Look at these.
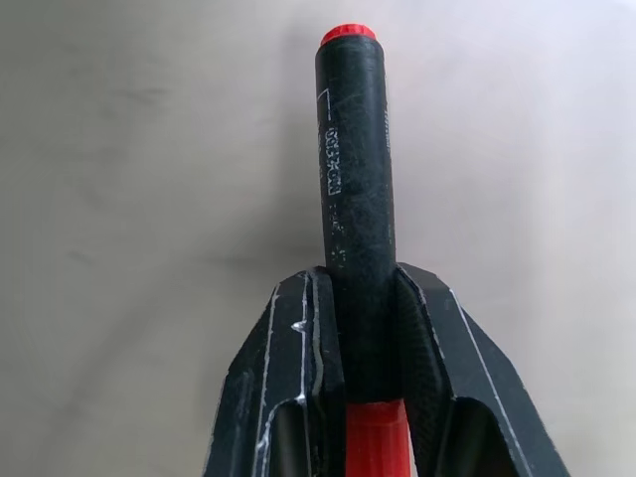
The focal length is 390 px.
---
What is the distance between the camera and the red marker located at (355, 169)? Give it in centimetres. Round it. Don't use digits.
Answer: nine centimetres
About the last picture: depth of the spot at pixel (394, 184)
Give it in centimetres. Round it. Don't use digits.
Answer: eleven centimetres
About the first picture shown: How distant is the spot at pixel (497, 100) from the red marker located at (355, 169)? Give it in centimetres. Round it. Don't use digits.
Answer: five centimetres
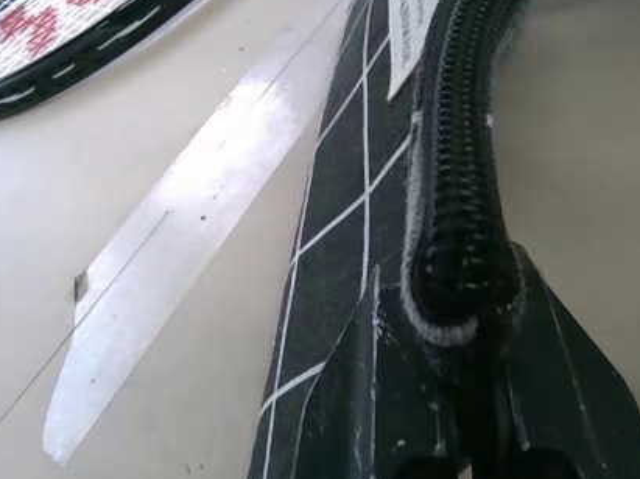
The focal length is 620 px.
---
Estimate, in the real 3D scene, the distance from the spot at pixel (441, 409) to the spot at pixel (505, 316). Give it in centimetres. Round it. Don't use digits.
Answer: one centimetre
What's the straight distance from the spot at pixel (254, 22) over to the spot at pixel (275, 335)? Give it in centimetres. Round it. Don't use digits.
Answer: nineteen centimetres
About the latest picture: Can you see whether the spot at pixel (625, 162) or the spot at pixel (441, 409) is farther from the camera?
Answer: the spot at pixel (625, 162)
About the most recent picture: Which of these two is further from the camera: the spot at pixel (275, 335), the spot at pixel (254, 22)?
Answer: the spot at pixel (254, 22)
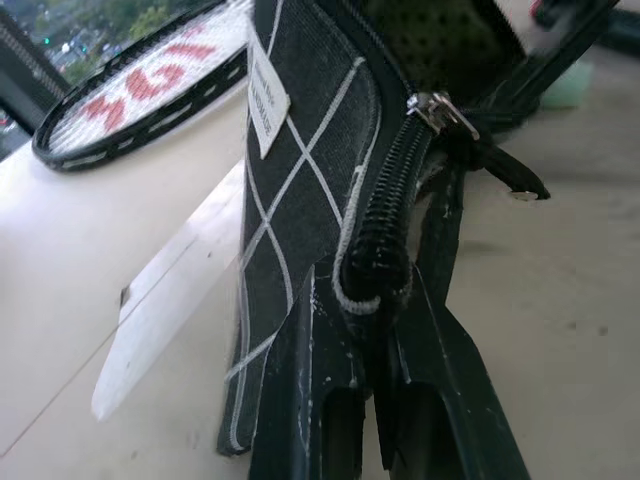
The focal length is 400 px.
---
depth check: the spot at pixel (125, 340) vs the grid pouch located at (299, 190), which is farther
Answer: the spot at pixel (125, 340)
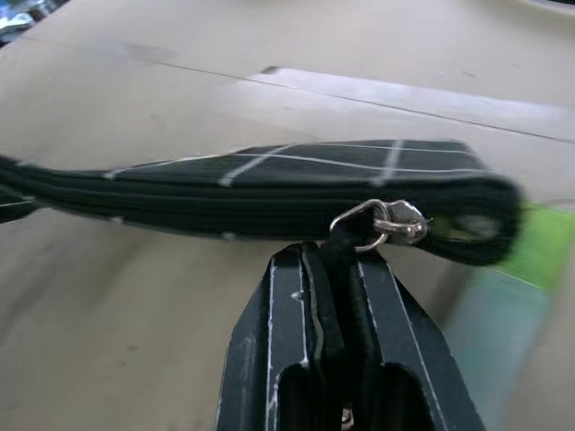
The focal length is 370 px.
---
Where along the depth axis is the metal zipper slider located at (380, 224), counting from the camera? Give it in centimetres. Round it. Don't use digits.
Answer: eight centimetres
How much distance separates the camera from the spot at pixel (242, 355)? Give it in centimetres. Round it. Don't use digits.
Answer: six centimetres
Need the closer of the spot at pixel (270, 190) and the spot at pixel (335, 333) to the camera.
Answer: the spot at pixel (335, 333)
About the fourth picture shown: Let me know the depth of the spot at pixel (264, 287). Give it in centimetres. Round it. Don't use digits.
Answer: seven centimetres
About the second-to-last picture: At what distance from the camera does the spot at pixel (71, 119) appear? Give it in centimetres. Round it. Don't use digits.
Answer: forty-one centimetres
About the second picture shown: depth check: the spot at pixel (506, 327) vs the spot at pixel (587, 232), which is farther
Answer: the spot at pixel (587, 232)
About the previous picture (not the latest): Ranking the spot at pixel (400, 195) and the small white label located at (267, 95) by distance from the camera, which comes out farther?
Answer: the small white label located at (267, 95)
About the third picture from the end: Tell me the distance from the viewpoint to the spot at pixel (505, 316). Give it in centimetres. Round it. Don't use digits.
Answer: six centimetres
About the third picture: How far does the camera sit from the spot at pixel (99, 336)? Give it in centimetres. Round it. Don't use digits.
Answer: twenty-one centimetres
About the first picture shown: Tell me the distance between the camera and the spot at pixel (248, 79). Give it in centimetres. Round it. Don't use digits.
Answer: eleven centimetres
